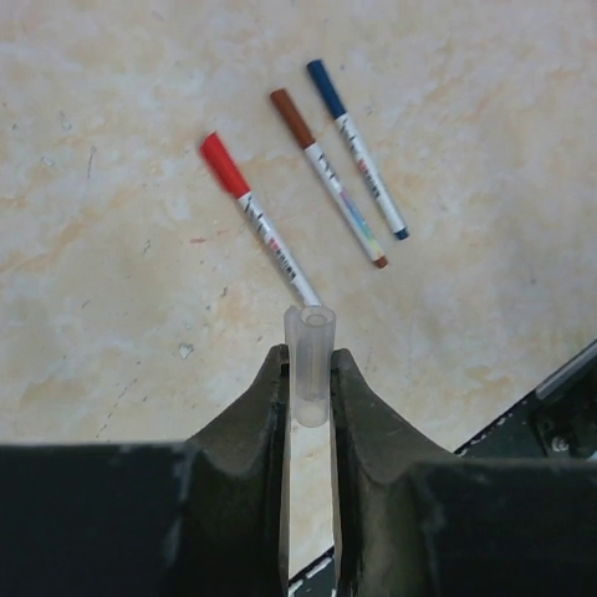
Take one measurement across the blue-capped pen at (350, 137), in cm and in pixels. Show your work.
Actual size ≈ 14.1 cm
Opposite edges: (312, 61), (403, 239)
Apparent size = √((403 − 312)² + (239 − 61)²) = 200 px
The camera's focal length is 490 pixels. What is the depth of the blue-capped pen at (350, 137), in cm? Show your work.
Depth = focal length × actual size / apparent size = 490 × 14.1 / 200 = 34.5 cm
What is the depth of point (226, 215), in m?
0.309
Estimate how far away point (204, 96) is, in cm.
30.7
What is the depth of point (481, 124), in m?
0.420
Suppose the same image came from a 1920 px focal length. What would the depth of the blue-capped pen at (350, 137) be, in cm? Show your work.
Depth = focal length × actual size / apparent size = 1920 × 14.1 / 200 = 135.4 cm
